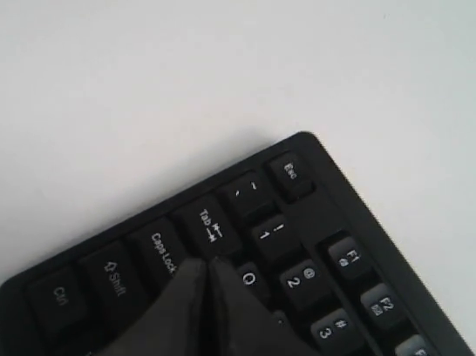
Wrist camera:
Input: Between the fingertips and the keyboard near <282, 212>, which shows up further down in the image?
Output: the fingertips
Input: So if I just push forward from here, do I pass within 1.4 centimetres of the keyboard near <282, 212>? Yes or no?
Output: no
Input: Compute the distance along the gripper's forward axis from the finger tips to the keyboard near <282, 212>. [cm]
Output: 4.6 centimetres
